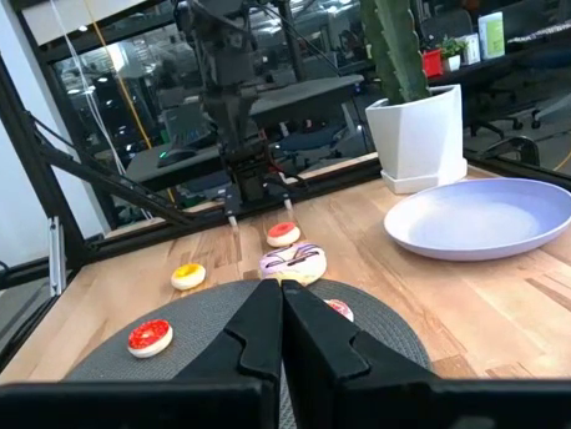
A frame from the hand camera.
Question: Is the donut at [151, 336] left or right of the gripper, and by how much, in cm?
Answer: Roughly 11.1 centimeters left.

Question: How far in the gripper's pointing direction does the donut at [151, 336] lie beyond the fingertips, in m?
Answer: Roughly 0.267 meters ahead of the tips.

